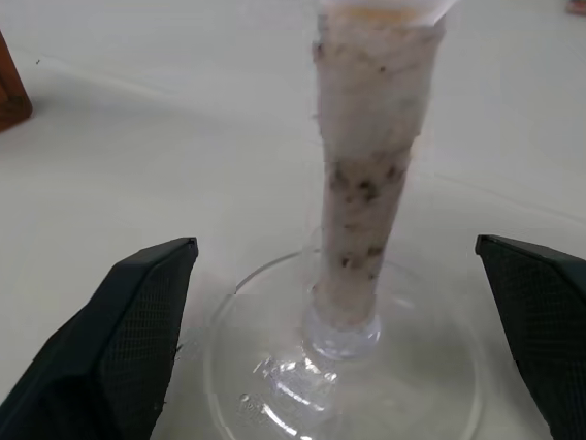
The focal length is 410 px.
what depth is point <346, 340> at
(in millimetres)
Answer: 103 mm
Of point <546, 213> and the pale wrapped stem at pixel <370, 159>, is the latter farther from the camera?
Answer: No
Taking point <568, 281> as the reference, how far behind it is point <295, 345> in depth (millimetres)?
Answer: 34 mm
